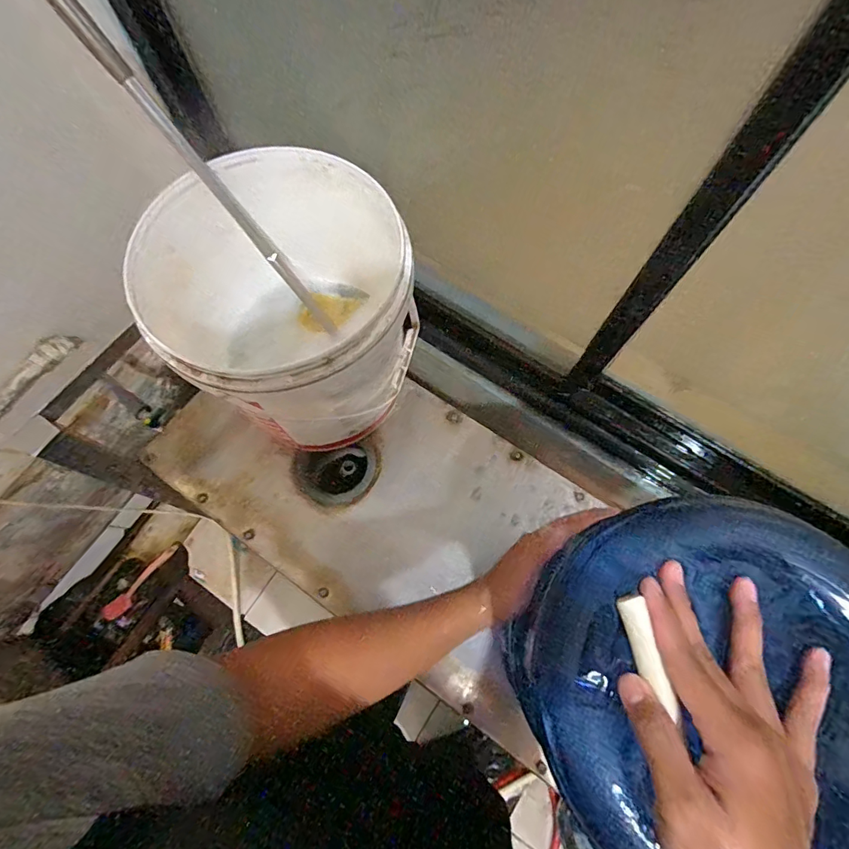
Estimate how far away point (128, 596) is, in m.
1.349
